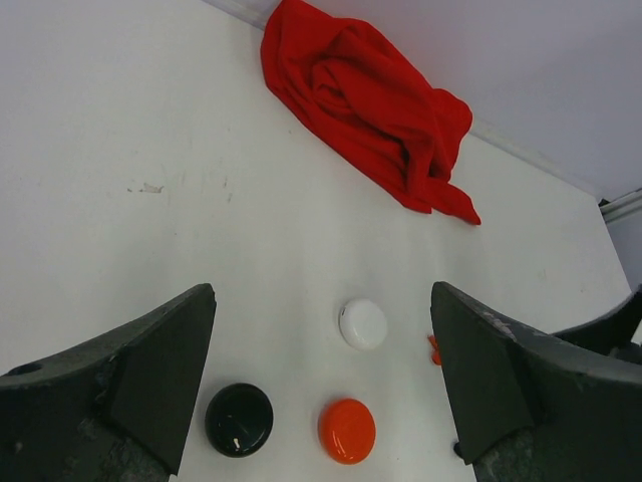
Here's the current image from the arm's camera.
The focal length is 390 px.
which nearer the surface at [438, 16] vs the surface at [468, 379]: the surface at [468, 379]
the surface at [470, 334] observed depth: 4.3 in
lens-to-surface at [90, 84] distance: 13.3 in
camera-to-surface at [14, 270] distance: 10.0 in
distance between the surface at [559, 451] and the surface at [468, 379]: 1.6 in
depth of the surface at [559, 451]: 2.8 in
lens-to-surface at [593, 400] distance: 2.4 in
